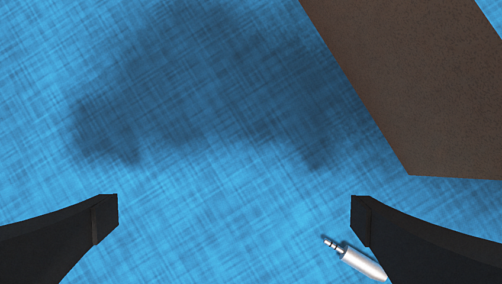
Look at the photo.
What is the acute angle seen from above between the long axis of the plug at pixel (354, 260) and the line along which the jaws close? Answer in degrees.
approx. 31 deg
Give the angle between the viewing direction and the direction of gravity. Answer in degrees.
approx. 6 deg
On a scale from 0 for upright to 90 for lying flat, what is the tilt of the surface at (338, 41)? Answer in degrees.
approx. 0 deg
